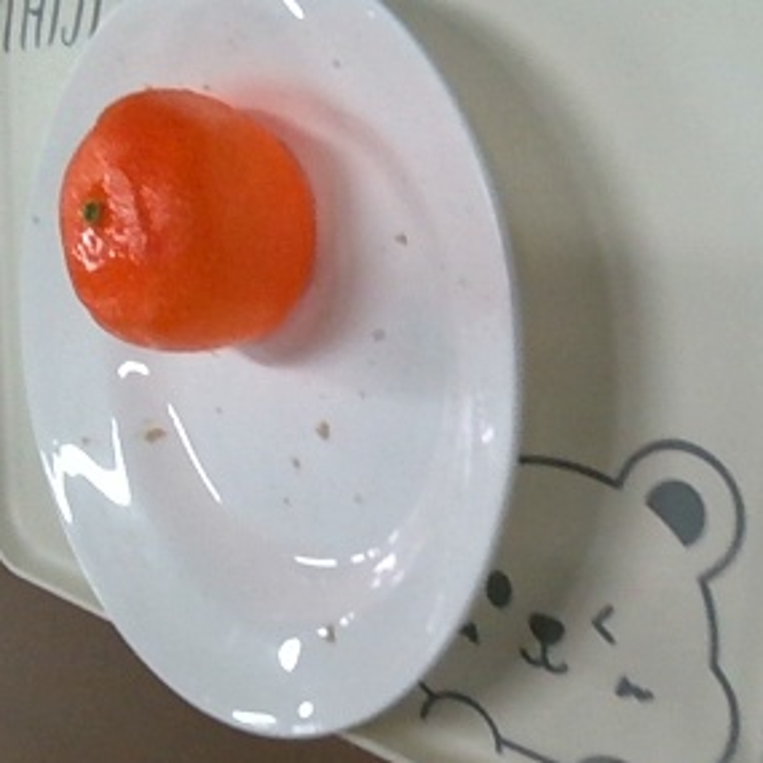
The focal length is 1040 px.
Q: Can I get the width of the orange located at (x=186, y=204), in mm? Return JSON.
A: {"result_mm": 71}
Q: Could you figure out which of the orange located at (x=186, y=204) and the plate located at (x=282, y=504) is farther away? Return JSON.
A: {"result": "plate"}
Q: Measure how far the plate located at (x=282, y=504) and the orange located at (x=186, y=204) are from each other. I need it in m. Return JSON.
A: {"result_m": 0.109}
